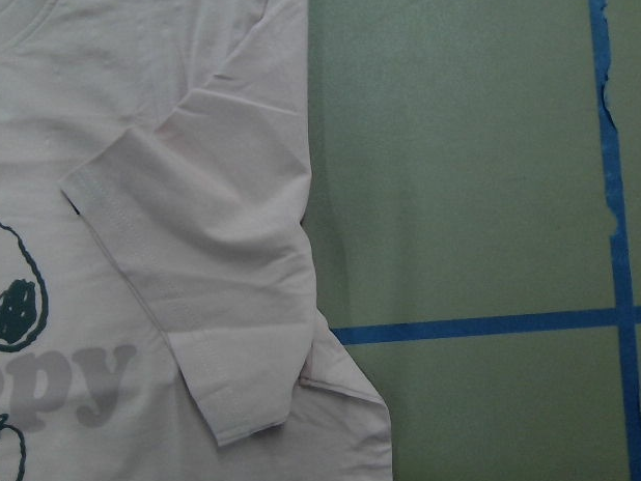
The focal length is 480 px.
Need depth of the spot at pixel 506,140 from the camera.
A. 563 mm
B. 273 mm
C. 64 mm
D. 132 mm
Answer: B. 273 mm
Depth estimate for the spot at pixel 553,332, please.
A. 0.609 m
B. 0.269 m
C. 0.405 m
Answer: B. 0.269 m
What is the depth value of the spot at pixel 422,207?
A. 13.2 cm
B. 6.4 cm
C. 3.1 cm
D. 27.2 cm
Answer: D. 27.2 cm
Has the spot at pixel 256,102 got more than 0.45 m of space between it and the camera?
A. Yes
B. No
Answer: B. No
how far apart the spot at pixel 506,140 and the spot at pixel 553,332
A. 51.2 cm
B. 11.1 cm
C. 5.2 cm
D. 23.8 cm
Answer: B. 11.1 cm
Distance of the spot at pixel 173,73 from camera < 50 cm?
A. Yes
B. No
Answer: A. Yes
